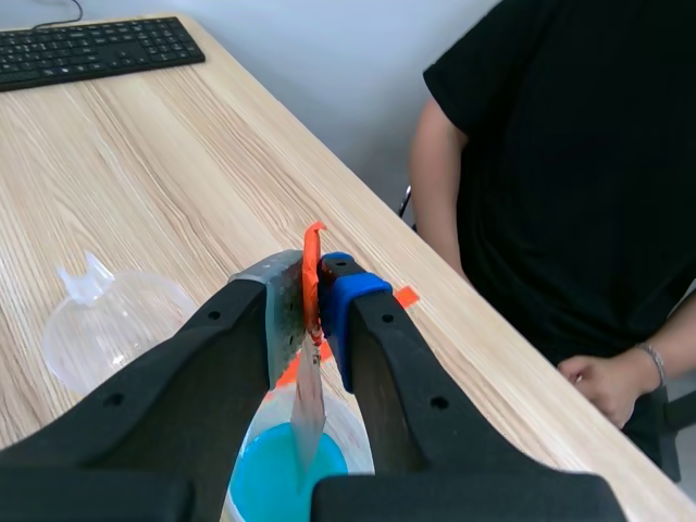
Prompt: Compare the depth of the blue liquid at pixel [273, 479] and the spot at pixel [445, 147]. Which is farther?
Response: spot at pixel [445, 147]

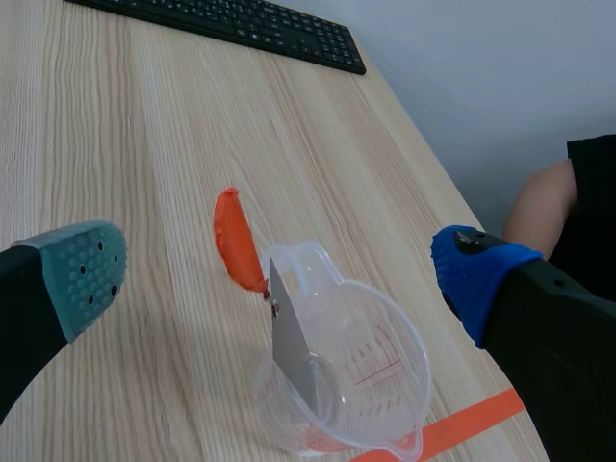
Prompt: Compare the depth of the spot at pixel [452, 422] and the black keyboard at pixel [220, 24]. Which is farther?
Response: black keyboard at pixel [220, 24]

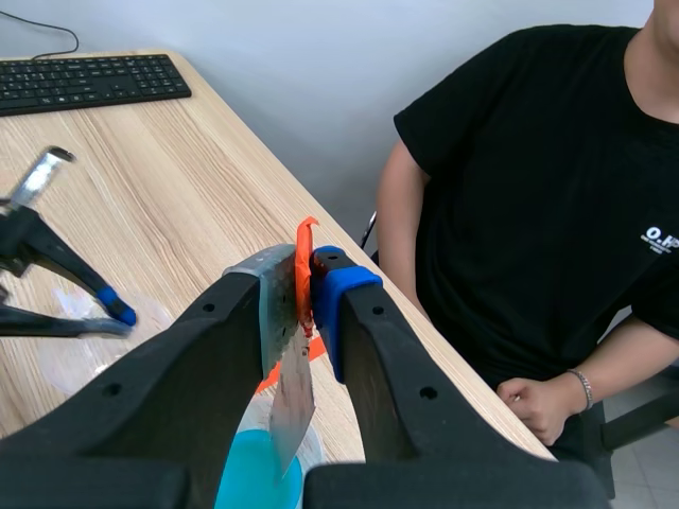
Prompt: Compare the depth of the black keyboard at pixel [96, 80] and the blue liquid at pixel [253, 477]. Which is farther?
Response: black keyboard

